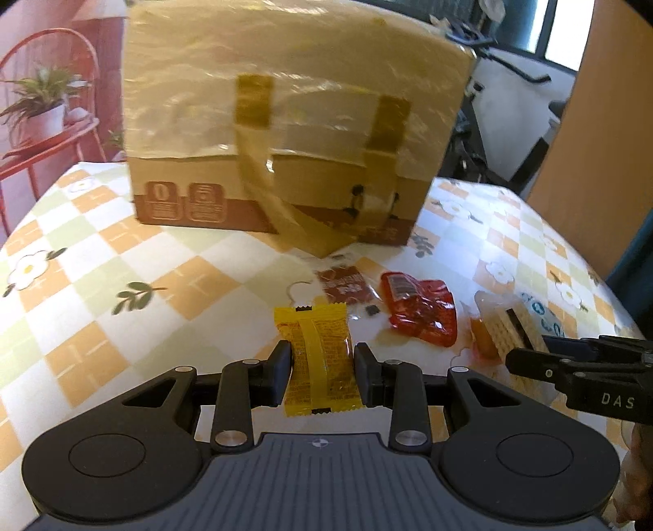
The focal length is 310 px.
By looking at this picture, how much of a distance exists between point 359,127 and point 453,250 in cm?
19.4

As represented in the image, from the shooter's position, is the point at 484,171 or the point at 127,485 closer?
the point at 127,485

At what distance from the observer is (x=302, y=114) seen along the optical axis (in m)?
0.212

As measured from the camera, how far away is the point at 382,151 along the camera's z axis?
239mm

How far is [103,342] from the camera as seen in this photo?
175 mm

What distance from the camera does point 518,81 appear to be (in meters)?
1.014

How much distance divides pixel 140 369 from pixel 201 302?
72 millimetres

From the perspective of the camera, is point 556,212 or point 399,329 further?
point 556,212

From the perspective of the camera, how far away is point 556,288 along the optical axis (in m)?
0.328

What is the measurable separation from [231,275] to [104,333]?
11.6cm

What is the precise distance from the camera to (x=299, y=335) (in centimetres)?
13.7

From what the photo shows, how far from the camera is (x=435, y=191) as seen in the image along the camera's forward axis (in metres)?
0.465

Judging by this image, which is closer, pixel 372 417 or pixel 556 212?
pixel 372 417

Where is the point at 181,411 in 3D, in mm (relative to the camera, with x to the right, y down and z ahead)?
(-38, 37, 70)

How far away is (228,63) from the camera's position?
17.7 centimetres

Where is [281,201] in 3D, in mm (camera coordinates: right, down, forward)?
(-30, -55, 222)

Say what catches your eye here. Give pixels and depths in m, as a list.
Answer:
- small brown sachet [343, 281]: 0.263 m
- box [286, 134]: 0.222 m
- yellow packet [318, 360]: 0.131 m
- desk [82, 310]: 0.186 m
- red packet [420, 310]: 0.240 m

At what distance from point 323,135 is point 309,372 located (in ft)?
0.598
